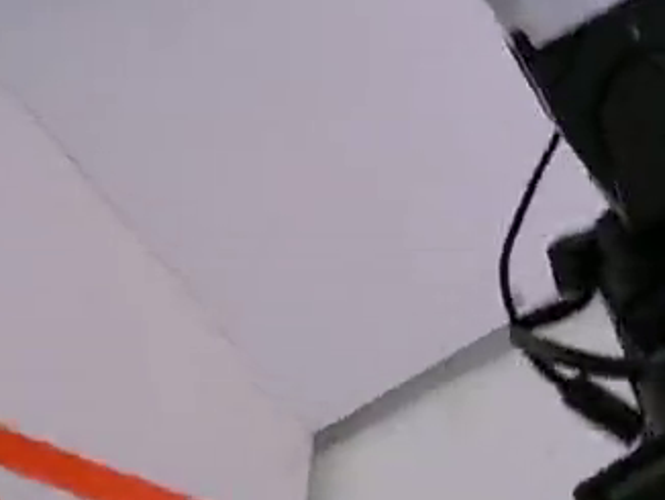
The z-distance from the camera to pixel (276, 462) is 90.2 centimetres.
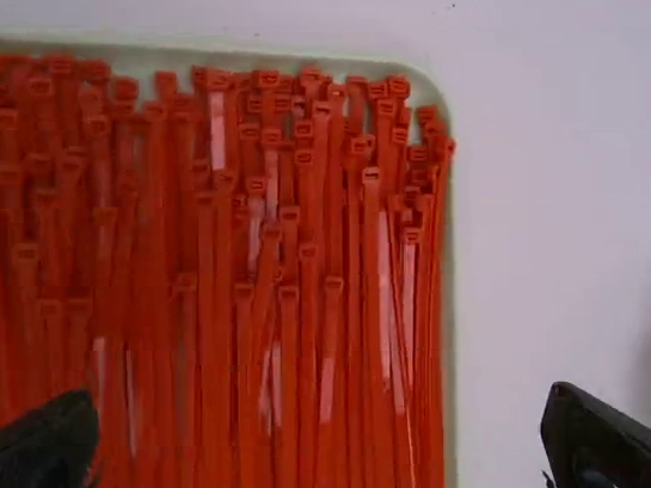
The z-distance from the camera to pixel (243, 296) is 21.3 centimetres.
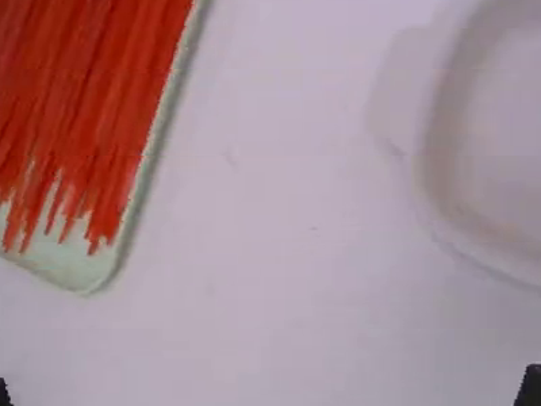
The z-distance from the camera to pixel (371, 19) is 30.9 centimetres.
